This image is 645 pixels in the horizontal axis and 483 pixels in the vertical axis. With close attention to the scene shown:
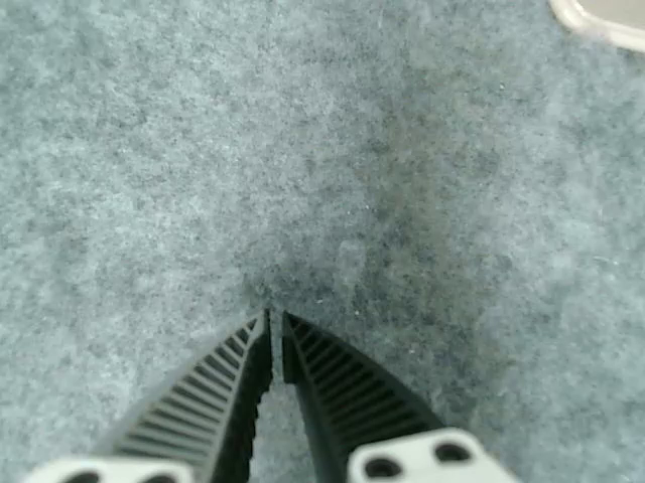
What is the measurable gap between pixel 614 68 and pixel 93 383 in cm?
21.3

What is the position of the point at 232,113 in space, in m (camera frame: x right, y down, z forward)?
(-0.028, -0.043, 0.162)

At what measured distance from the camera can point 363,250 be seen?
15.9cm

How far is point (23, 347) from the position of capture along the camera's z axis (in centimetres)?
15.6

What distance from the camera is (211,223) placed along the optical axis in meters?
0.159

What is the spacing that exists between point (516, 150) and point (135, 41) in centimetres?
14.0

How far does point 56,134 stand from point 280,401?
0.120 metres

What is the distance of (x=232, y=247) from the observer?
0.521ft

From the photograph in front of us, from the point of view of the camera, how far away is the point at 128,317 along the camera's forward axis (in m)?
0.156

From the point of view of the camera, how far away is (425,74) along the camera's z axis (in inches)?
6.44

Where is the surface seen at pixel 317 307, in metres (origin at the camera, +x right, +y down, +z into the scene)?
(0.002, 0.025, 0.157)

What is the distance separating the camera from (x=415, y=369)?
0.156 meters

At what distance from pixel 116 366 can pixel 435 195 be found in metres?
0.124

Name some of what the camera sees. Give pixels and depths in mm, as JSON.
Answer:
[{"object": "basket", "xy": [605, 17], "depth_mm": 159}]

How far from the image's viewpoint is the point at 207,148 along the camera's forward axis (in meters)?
0.161
